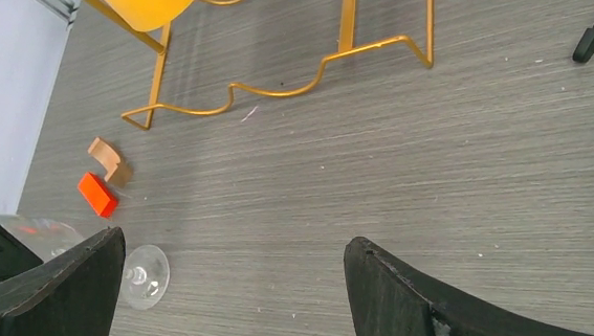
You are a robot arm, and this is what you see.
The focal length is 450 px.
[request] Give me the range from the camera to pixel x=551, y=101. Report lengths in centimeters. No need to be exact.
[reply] ~34 cm
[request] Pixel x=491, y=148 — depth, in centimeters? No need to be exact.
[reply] ~35 cm
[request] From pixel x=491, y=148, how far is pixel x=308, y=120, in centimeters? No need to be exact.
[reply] ~16 cm
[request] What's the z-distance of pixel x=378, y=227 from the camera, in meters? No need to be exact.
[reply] ~0.36 m
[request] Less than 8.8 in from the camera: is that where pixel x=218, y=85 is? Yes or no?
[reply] no
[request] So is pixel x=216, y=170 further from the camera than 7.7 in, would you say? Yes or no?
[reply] yes
